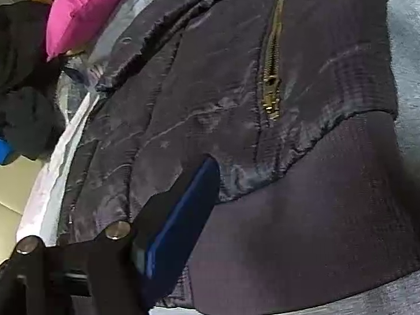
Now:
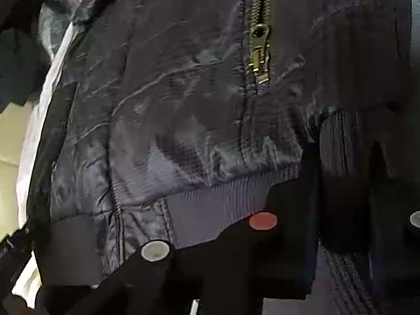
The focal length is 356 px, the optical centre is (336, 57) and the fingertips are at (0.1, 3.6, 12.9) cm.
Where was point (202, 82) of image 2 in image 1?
[222, 121]
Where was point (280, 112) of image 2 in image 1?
[288, 137]
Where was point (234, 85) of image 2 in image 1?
[250, 122]
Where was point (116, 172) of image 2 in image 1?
[136, 201]
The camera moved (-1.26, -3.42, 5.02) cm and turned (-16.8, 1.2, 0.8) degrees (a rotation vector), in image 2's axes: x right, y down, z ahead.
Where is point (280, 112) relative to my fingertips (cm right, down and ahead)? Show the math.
In image 1: (288, 137)
Lens distortion: small
With the camera's turn undone = (288, 137) rotated by (16.8, -1.2, -0.8) degrees = (282, 32)
Shift in y = 32 - 112 = -80 px
Pixels from centre = 32 - 57 = -25 px
Depth = (focal length × move down - pixels from centre × move ahead) / shift = (356 × (-3.42) - (-25) × 5.02) / (-80) = (-1217.52 - (-125.5)) / (-80) = -1092.02 / (-80) = 13.7 cm
Right of the camera = (x - centre x) × depth / focal length = (280 - 336) × 13.7 / 356 = -2.2 cm
Down from the camera = (y - centre y) × depth / focal length = (112 - 57) × 13.7 / 356 = 2.1 cm
From the fingertips = (right, down, depth) - fingertips = (-2.2, 2.1, 13.7) - (0.1, 3.6, 12.9) = (-2.3, -1.5, 0.8) cm
Between the fingers? maybe
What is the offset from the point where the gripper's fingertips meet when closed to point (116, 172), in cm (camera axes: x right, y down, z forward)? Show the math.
In image 1: (136, 201)
Lens distortion: too large to triangulate
Depth by eye ≈ 20.1 cm
Right of the camera ≈ -15.0 cm
Down from the camera ≈ 7.9 cm
From the fingertips = (right, down, depth) - fingertips = (-15.0, 7.9, 20.1) - (0.1, 3.6, 12.9) = (-15.1, 4.3, 7.2) cm
Between the fingers? no
